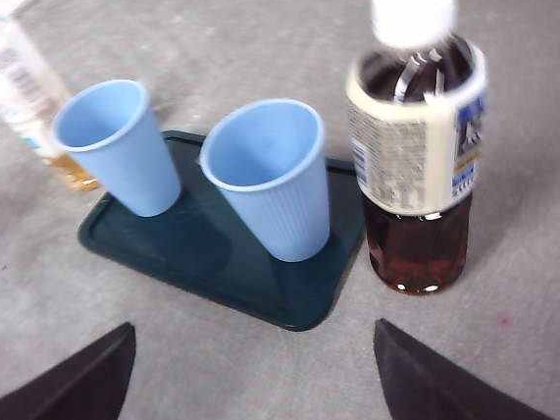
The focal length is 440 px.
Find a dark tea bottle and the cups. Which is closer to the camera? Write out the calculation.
Dark tea bottle: at (412, 162), depth: about 21.0 cm
Cups: at (120, 148), depth: about 34.3 cm
Depths: 21.0 < 34.3
Closer: dark tea bottle
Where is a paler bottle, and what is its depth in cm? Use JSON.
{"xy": [15, 87], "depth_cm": 36.9}
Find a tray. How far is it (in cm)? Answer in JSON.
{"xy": [218, 250], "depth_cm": 37.8}
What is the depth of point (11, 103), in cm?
37.8
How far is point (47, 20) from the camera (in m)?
0.77
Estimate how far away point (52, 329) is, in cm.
38.4
